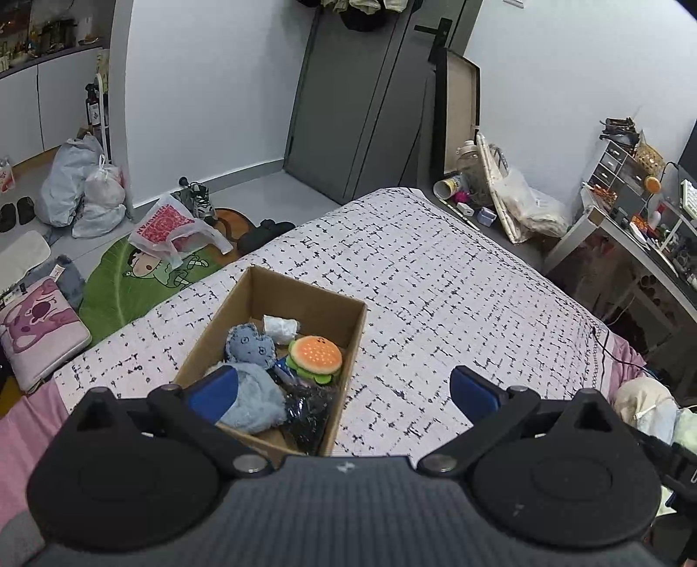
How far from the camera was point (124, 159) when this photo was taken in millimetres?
1018

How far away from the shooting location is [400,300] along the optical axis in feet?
1.759

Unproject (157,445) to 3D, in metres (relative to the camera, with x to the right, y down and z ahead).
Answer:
(-0.042, 0.035, 0.058)

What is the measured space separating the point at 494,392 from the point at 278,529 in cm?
8.5

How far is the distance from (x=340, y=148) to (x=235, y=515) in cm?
166.2

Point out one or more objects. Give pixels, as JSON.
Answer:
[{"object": "cardboard box", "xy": [279, 349]}]

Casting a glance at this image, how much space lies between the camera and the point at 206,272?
3.569 ft

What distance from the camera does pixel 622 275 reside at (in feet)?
2.672

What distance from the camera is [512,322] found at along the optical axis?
0.565 metres

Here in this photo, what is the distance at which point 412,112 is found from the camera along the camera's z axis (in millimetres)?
1218

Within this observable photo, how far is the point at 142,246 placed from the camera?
3.426 ft

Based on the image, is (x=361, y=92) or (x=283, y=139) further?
(x=283, y=139)

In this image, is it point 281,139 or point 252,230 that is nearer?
point 252,230

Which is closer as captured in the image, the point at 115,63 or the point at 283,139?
the point at 115,63

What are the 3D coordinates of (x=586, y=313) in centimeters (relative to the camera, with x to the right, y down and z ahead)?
(59.7, 5.5, 64.0)

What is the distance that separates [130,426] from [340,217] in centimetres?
63.2

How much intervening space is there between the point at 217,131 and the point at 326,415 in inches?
55.76

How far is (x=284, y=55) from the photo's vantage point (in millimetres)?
1252
